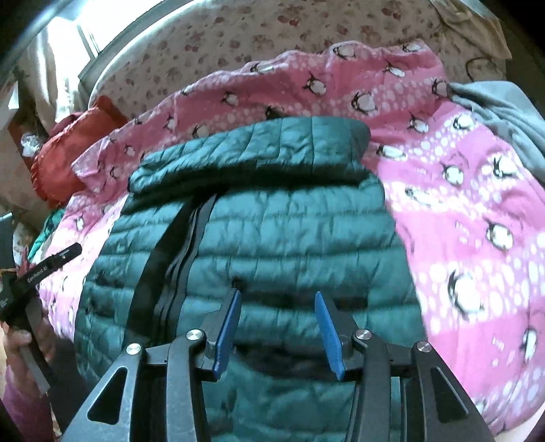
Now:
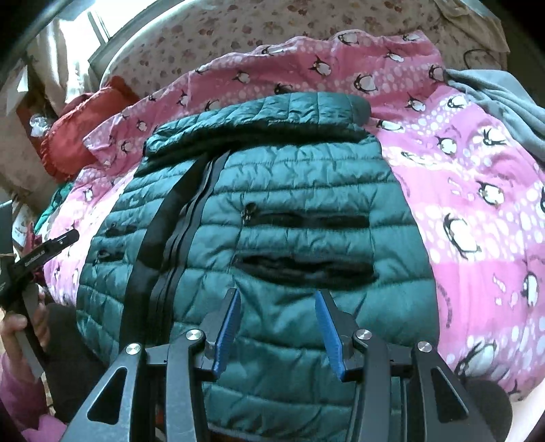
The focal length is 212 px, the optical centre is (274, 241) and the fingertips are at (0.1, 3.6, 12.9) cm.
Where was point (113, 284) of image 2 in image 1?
[108, 347]
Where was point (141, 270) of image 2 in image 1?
[132, 337]
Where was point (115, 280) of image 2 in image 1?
[109, 343]
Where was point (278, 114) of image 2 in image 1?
[267, 150]
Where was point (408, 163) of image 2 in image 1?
[412, 205]
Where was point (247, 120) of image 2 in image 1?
[233, 160]
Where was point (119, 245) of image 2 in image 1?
[109, 300]
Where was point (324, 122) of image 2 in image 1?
[319, 164]
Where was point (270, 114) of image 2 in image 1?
[258, 150]
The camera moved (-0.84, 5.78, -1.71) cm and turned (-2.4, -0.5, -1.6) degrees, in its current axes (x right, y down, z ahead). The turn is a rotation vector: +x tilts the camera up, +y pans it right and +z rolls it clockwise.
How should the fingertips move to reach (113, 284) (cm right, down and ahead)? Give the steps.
In image 1: (108, 347)
Lens distortion: too large to triangulate
Depth by eye ≈ 18.2 cm
Right of the camera ≈ -17.9 cm
Down from the camera ≈ 4.9 cm
Offset = (right, down, depth) − fingertips = (-17.9, 4.9, 18.2) − (0.1, 3.6, 12.9) = (-18.0, 1.3, 5.3) cm
Is that point where the fingertips would close? no
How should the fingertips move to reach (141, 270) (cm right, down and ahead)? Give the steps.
In image 1: (132, 337)
Lens distortion: too large to triangulate
Depth by eye ≈ 18.6 cm
Right of the camera ≈ -13.8 cm
Down from the camera ≈ 3.0 cm
Offset = (right, down, depth) − fingertips = (-13.8, 3.0, 18.6) − (0.1, 3.6, 12.9) = (-13.9, -0.6, 5.7) cm
Is that point where the fingertips would close? no
